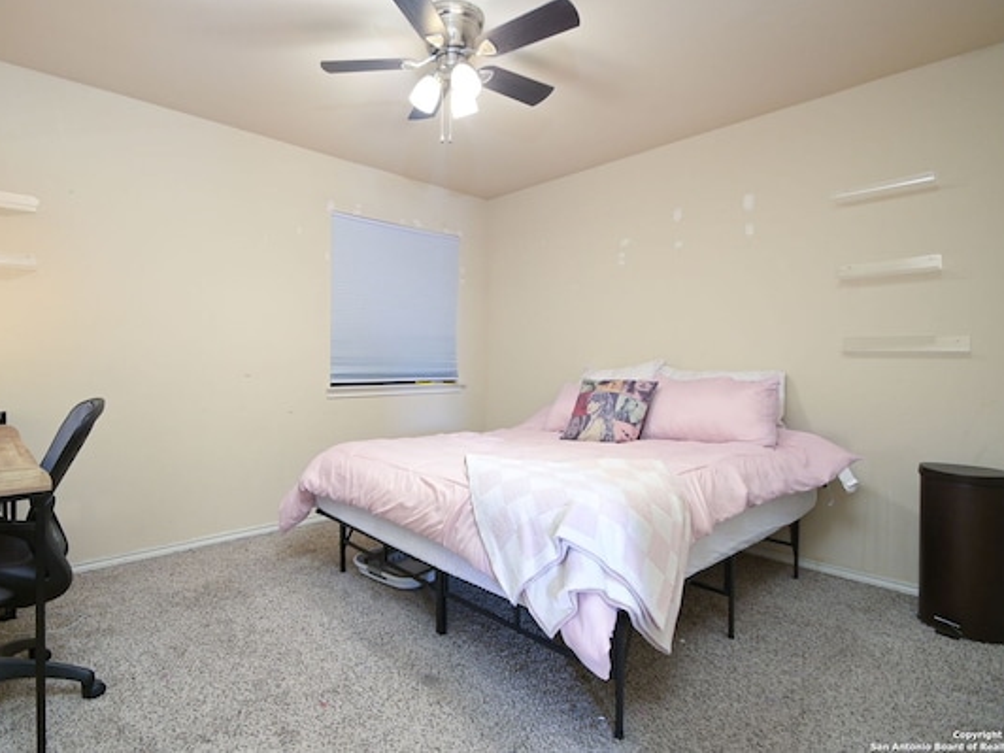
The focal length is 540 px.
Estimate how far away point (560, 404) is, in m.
3.38
